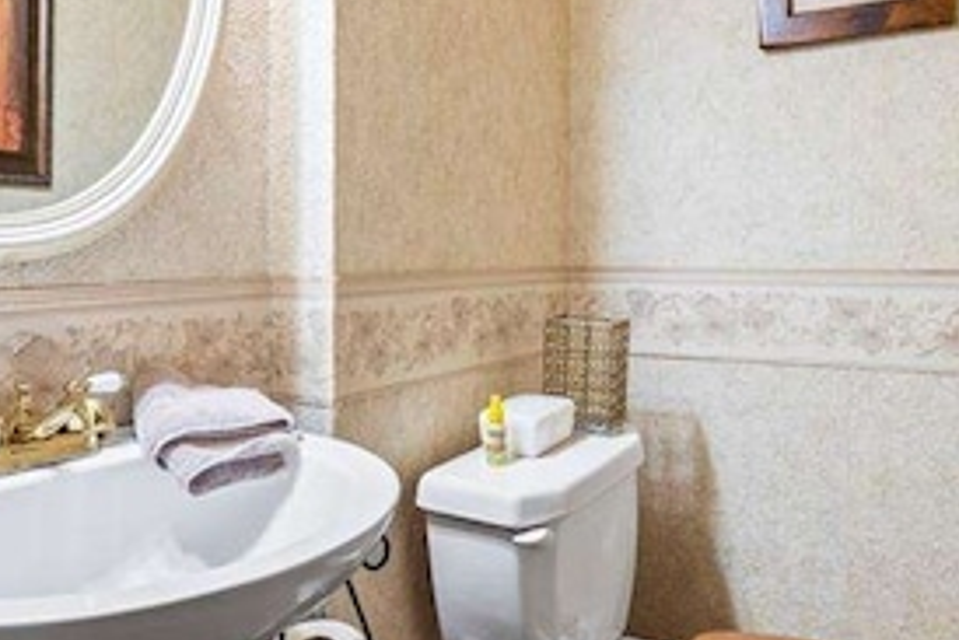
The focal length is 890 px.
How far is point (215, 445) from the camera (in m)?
0.901
